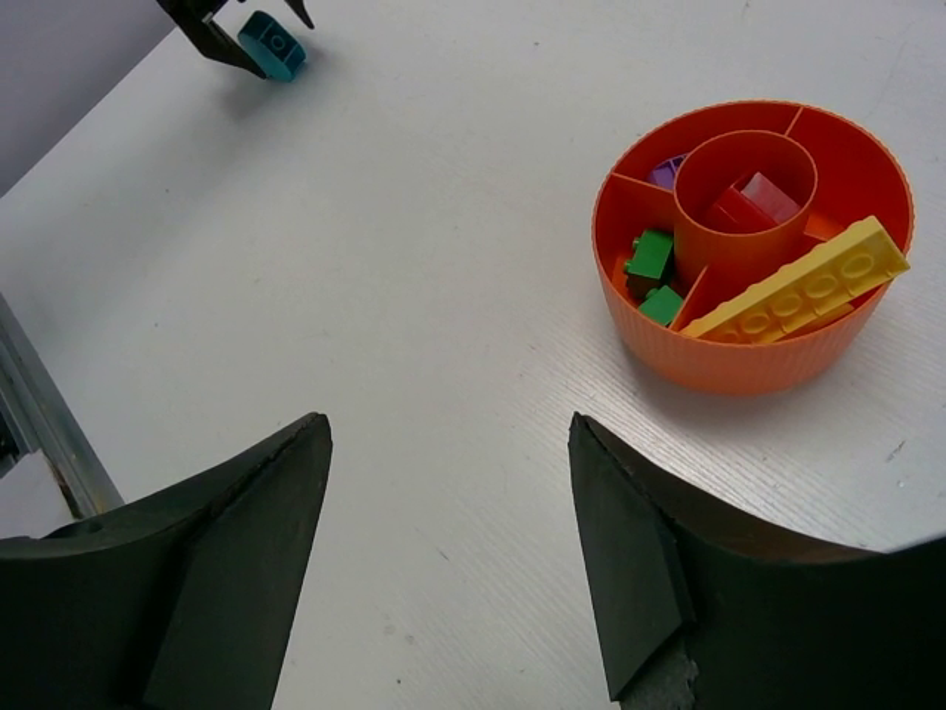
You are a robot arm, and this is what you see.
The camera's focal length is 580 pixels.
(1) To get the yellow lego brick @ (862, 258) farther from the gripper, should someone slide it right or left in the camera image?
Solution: Right.
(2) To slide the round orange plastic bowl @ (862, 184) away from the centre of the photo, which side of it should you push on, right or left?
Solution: Left.
